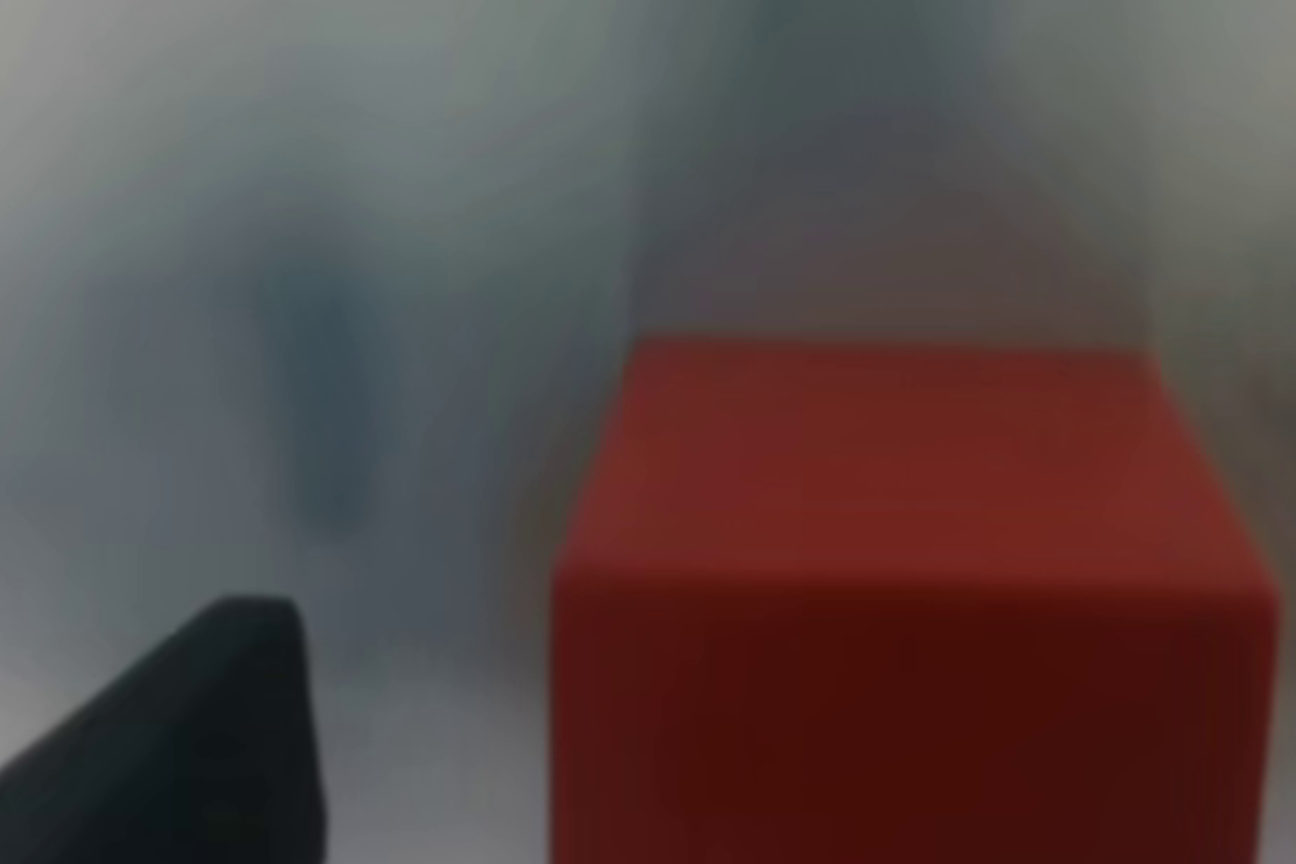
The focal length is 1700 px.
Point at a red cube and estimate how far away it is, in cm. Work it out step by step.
Location: (918, 615)
Edge pixels: (554, 621), (1277, 621)
Size in pixels = 1277 - 554 = 723 px
Real size ~ 4.5 cm
Depth = focal length * real size / size in pixels = 1700 * 4.5 / 723 = 10.6 cm
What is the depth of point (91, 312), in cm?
15.7
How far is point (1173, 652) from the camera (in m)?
0.106
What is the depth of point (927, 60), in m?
0.147
